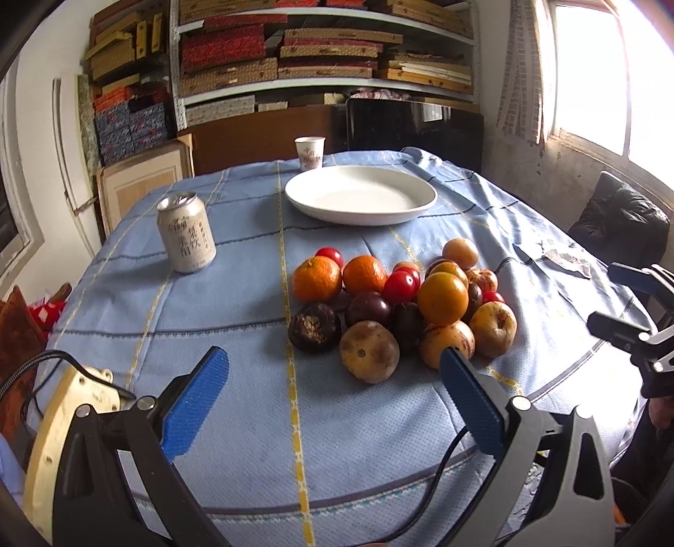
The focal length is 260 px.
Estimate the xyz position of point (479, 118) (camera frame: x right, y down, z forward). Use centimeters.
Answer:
(96.9, -105.7, 127.8)

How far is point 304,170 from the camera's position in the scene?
0.609 metres

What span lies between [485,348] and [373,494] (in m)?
0.138

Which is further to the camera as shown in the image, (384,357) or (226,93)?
(226,93)

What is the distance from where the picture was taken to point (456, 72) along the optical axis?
3.807ft

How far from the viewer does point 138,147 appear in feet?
3.493

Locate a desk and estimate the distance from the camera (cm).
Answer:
(211, 303), 25.2 cm

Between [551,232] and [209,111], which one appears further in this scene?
[209,111]

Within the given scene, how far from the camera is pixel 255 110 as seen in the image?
46.35 inches

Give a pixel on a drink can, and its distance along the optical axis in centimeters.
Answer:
(186,232), 26.0 centimeters

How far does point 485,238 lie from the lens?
1.094 feet

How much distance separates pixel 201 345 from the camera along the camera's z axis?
20.9cm

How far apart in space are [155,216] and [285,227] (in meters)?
0.313

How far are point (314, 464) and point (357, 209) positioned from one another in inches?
14.62

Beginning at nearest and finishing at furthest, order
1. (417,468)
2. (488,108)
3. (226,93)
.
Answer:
(417,468), (226,93), (488,108)

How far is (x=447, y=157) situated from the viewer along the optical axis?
1.408 meters

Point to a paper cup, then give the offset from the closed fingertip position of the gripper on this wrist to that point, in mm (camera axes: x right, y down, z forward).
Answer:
[310, 152], offset (-55, -334, 439)

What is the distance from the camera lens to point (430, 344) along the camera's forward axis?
0.586 ft

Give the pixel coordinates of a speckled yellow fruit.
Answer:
(447, 343)

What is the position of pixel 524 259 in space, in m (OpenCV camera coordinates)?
(0.279, -0.026, 0.305)

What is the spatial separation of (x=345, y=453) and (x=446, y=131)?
67.29 inches
